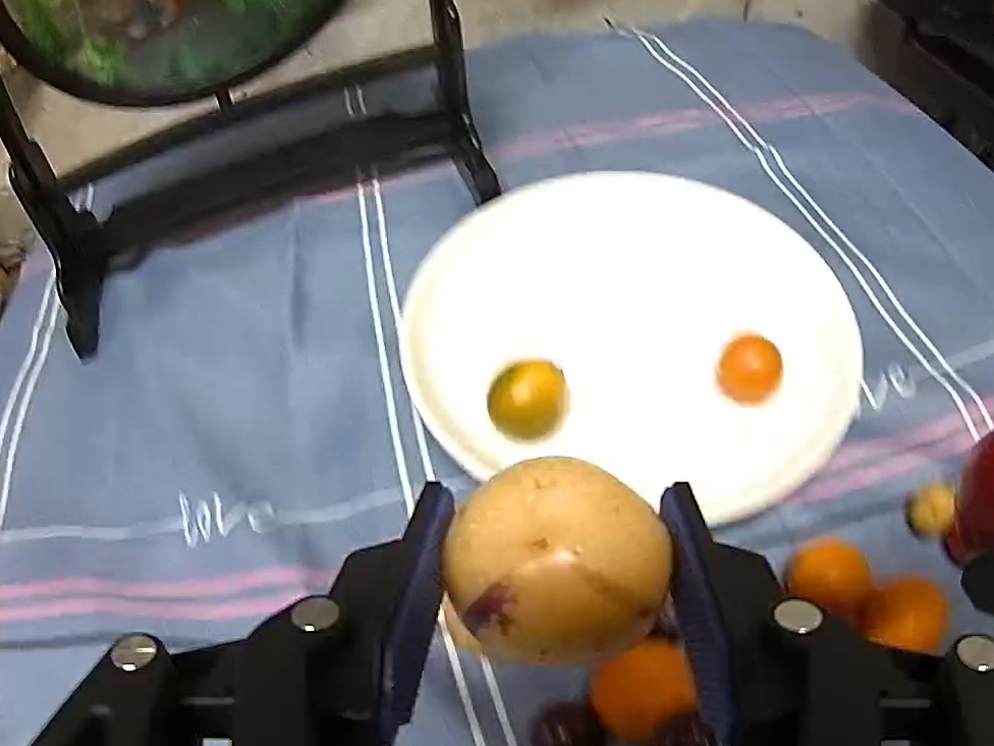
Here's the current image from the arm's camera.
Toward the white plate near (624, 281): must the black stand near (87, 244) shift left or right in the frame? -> right
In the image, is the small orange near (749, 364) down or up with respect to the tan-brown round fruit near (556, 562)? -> up
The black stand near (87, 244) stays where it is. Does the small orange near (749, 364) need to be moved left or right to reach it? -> left
